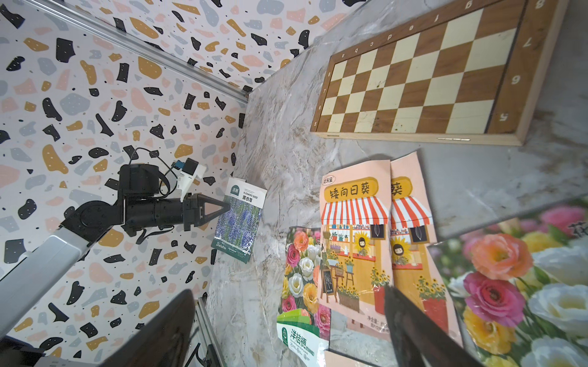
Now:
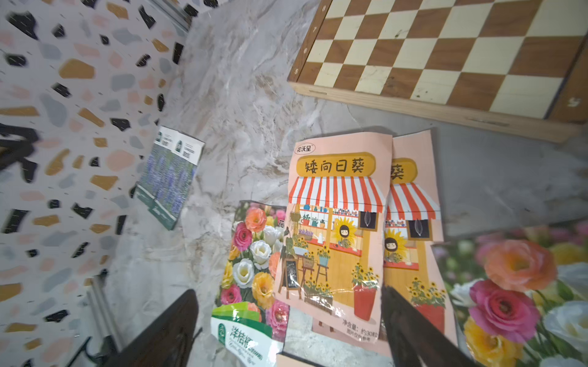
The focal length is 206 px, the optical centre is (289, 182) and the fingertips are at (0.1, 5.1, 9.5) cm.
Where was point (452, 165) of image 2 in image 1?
[438, 177]
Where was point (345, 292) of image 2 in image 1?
[367, 293]
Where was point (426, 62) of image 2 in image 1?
[399, 103]
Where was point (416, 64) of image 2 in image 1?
[392, 105]
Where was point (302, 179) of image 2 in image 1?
[329, 204]
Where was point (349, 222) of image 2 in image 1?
[364, 235]
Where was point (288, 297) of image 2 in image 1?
[328, 301]
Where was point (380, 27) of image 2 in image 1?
[366, 81]
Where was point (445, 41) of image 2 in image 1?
[410, 84]
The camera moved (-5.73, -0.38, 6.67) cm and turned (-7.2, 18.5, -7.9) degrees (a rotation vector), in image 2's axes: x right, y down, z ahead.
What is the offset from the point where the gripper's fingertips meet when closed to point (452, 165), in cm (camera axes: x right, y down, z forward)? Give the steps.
Match in image 1: (438, 177)
Lens distortion: small
With the camera's turn undone = (438, 177) rotated by (7.2, -18.5, 7.9) degrees = (355, 167)
Shift in x = 355 - 452 = -97 px
Pixels from centre = 355 - 289 = 66 px
Depth = (focal length * move right - pixels from centre * move ahead) / shift = (206 * (-5.73) - 66 * 6.67) / (-97) = (-1180.38 - 440.22) / (-97) = -1620.6 / (-97) = 16.7 cm
Right of the camera ≈ 13.2 cm
Down from the camera ≈ -1.2 cm
From the fingertips = (right, down, depth) - fingertips = (13.2, -1.2, 16.7) - (0.1, 5.1, 9.5) = (13.1, -6.3, 7.2) cm
Between the fingers? no
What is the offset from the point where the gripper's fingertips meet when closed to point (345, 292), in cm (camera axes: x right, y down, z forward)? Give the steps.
Match in image 1: (367, 293)
Lens distortion: small
With the camera's turn undone = (367, 293) rotated by (7.2, -18.5, 7.9) degrees = (283, 261)
Shift in x = 283 - 345 = -62 px
Pixels from centre = 283 - 289 = -6 px
Depth = (focal length * move right - pixels from centre * move ahead) / shift = (206 * (-5.73) - (-6) * 6.67) / (-62) = (-1180.38 - (-40.02)) / (-62) = -1140.36 / (-62) = 18.4 cm
Right of the camera ≈ 5.0 cm
Down from the camera ≈ 9.2 cm
From the fingertips = (right, down, depth) - fingertips = (5.0, 9.2, 18.4) - (0.1, 5.1, 9.5) = (4.9, 4.1, 8.9) cm
Between the fingers? no
